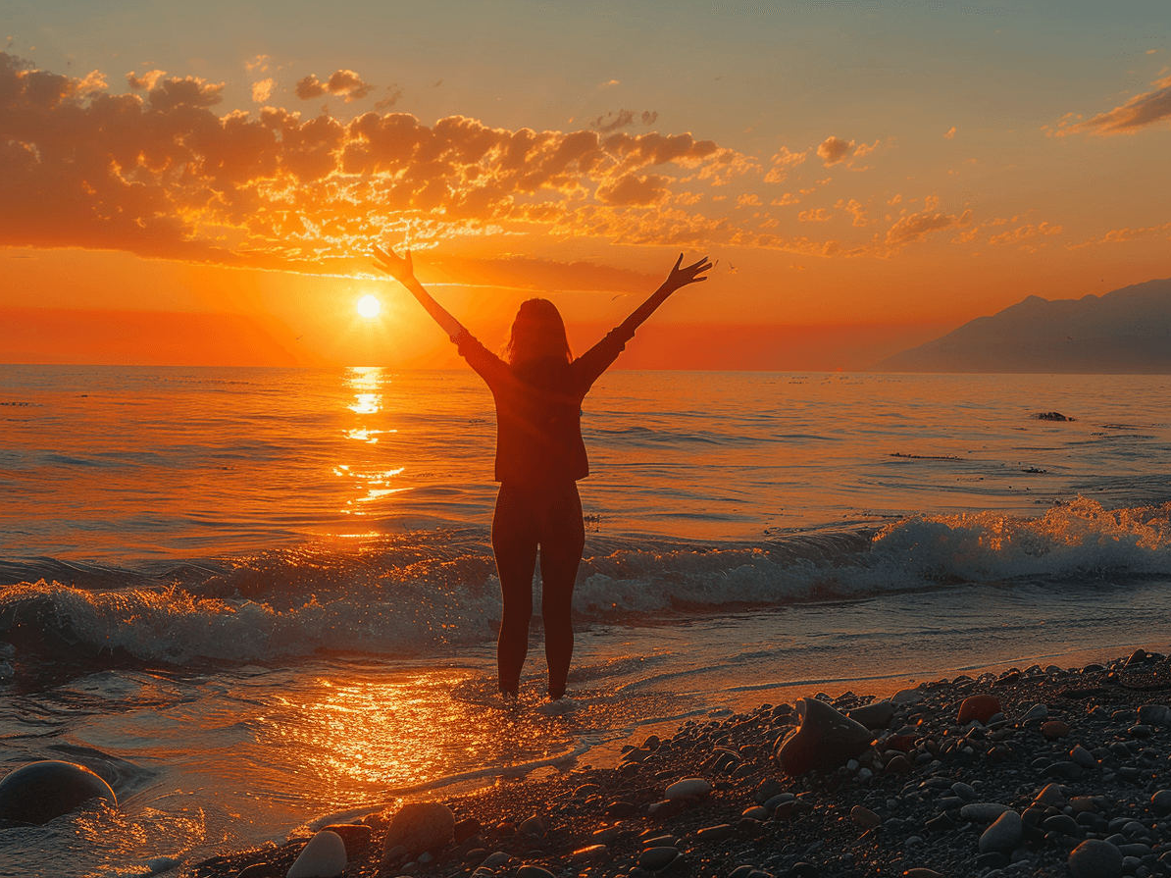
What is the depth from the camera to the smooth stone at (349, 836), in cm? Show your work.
Edges: (322, 829), (371, 829)
Physical size across the view: about 24.5 cm
Size in pixels = 371 - 322 = 49 px
Focal length: about 800 px
Distance from the camera = focal length * physical size / size in pixels = 800 * 24.5 / 49 = 400.0 cm
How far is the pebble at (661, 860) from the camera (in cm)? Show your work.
Edges: (638, 860), (678, 853)
Physical size across the view: about 17.0 cm
Size in pixels = sqrt((678 - 638)^2 + (860 - 853)^2) = 41 px
Distance from the camera = focal length * physical size / size in pixels = 800 * 17.0 / 41 = 331.7 cm
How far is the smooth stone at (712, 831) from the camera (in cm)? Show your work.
Edges: (696, 837), (732, 830)
Physical size across the view: about 16.5 cm
Size in pixels = sqrt((732 - 696)^2 + (837 - 830)^2) = 37 px
Distance from the camera = focal length * physical size / size in pixels = 800 * 16.5 / 37 = 356.8 cm
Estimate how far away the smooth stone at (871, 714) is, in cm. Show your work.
Edges: (849, 718), (893, 706)
Physical size across the view: about 26.5 cm
Size in pixels = sqrt((893 - 849)^2 + (718 - 706)^2) = 46 px
Distance from the camera = focal length * physical size / size in pixels = 800 * 26.5 / 46 = 460.9 cm
